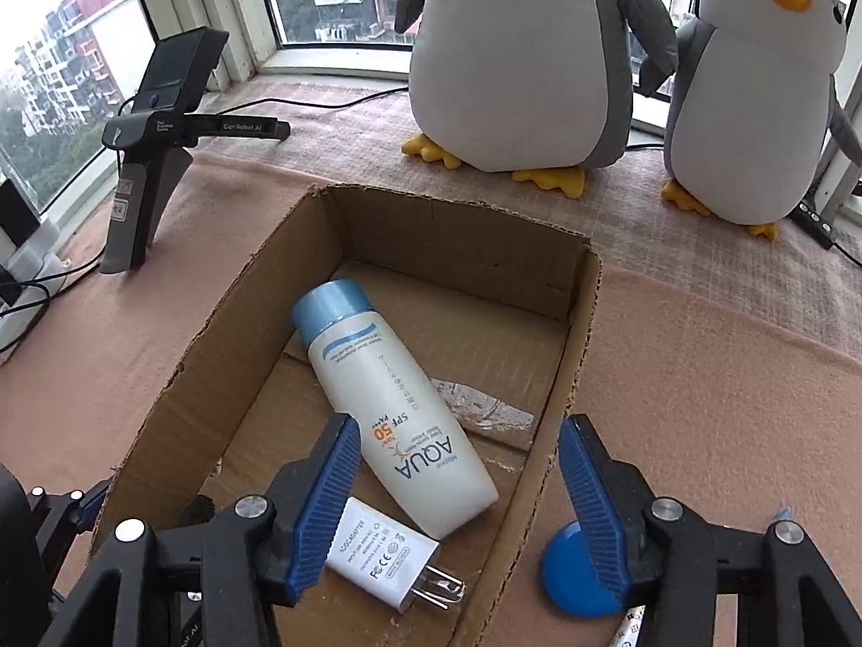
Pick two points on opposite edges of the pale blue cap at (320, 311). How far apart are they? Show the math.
Real span: about 4.2 cm
Opposite edges: (295, 326), (361, 290)
Apparent span = sqrt((361 - 295)^2 + (326 - 290)^2) = 75 px
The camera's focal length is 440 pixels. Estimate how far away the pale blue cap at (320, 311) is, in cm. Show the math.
Depth = focal length * real span / apparent span = 440 * 4.2 / 75 = 24.6 cm
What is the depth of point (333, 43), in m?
0.456
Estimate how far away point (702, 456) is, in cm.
20.0
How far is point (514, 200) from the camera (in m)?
0.313
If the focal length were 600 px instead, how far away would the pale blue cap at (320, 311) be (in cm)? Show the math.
Depth = focal length * real span / apparent span = 600 * 4.2 / 75 = 33.6 cm
